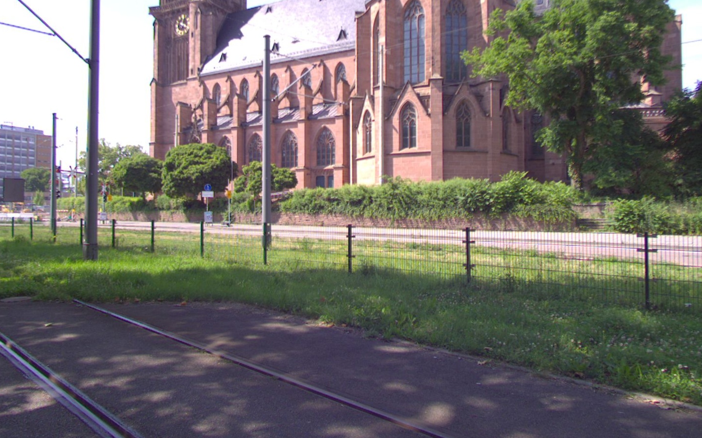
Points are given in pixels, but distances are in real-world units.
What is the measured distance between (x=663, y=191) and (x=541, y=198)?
775cm

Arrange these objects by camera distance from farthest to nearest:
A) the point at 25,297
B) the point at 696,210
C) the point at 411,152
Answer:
the point at 411,152 → the point at 696,210 → the point at 25,297

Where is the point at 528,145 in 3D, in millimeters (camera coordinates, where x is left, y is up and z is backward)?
(-16739, 6851, -47439)

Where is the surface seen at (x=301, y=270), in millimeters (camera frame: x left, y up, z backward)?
(1123, -1129, -11073)

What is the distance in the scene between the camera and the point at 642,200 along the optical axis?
3166 centimetres

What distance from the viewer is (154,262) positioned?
41.0 feet

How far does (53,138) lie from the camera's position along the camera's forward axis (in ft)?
95.2

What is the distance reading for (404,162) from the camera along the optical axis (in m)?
41.4

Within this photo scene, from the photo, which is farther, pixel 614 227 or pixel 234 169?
pixel 234 169

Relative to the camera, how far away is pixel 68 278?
9271mm

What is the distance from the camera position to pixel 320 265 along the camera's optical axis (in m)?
12.8

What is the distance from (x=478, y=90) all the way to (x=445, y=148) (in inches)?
235

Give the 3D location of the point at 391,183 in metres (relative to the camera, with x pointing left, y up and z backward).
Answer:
(-2.84, 2.49, -35.35)

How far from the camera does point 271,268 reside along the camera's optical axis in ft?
38.6

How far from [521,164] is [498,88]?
716cm

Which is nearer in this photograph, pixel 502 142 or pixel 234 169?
pixel 502 142

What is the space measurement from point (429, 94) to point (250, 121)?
101 feet

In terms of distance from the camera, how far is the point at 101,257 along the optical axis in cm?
1371

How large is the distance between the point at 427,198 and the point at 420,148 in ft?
28.2

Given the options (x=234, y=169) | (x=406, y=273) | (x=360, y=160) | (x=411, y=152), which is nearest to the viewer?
(x=406, y=273)

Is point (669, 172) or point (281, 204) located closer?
point (669, 172)

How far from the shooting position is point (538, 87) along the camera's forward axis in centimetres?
3179

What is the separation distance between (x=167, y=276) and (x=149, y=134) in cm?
7191
